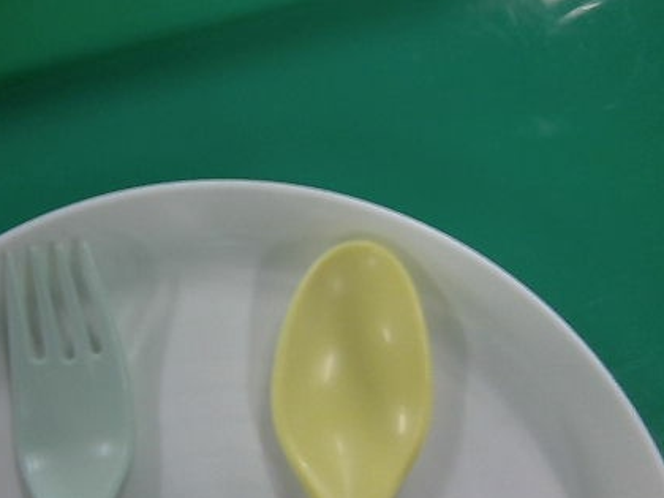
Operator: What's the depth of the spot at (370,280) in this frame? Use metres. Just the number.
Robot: 0.151
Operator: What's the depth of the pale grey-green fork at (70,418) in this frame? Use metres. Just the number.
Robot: 0.149
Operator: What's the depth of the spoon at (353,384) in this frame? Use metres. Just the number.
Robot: 0.151
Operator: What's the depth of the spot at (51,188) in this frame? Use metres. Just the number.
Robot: 0.168
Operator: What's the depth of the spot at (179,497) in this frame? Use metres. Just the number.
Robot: 0.152
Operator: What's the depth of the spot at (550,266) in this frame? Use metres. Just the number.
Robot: 0.172
